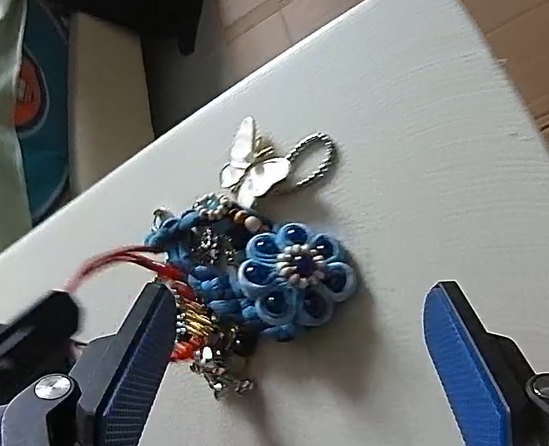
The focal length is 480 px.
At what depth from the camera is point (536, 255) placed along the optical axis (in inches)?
5.26

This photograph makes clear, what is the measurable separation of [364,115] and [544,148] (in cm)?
7.0

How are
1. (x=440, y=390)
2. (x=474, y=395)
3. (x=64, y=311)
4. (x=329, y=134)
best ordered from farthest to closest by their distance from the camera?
(x=329, y=134) > (x=64, y=311) > (x=440, y=390) > (x=474, y=395)

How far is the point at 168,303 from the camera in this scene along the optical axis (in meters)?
0.118

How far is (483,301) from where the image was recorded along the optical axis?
141 mm

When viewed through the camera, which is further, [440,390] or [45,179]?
[45,179]

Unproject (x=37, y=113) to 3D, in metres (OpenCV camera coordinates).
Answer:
(-0.323, -0.140, 0.588)

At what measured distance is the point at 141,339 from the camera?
100 mm

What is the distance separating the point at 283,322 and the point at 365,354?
3.1 cm

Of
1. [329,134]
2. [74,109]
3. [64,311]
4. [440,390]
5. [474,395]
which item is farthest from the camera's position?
[74,109]

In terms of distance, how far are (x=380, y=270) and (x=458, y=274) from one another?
0.028 m

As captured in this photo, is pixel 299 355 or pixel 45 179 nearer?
pixel 299 355

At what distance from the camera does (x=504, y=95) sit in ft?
0.482

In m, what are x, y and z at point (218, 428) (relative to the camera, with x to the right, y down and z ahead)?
(-0.024, 0.087, 0.191)

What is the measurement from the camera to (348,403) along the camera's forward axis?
0.162 m

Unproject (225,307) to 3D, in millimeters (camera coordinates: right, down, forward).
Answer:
(-18, 32, 178)

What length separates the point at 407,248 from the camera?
160mm

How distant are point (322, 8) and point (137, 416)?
804 mm

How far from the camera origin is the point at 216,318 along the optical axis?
0.182m

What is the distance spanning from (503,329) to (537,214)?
0.037 meters

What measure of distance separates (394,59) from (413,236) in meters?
0.070

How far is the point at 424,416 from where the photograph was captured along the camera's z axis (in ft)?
0.475
